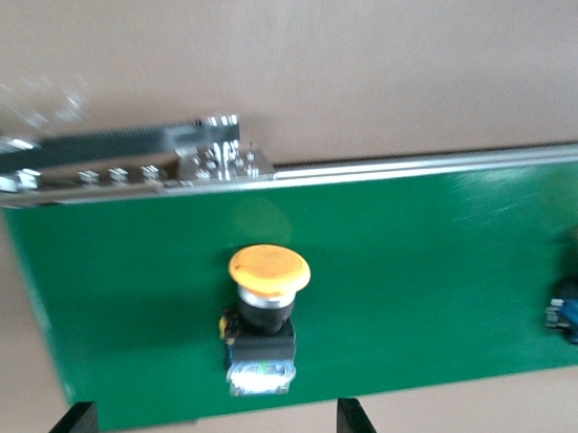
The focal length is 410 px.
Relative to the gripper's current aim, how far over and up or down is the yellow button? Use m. 0.022 right; 0.052 up
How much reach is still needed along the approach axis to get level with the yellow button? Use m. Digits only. 0.042
